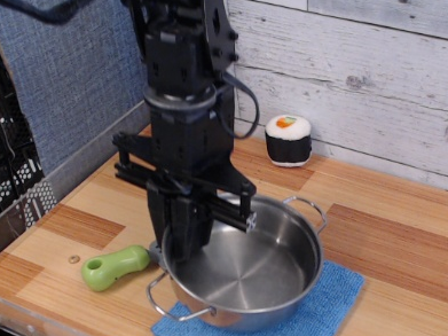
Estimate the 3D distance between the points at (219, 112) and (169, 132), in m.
0.033
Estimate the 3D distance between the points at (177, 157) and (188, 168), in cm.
0.9
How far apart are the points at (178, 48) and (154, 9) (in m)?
0.035
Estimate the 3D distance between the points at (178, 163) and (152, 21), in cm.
7.9
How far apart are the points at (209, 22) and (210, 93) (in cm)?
4.6
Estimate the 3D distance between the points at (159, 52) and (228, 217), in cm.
10.1
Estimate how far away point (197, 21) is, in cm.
38.7
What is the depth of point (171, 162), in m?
0.410
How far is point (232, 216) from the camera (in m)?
0.416
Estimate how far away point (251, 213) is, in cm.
41.7
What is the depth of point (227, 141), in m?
0.431
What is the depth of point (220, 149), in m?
0.428
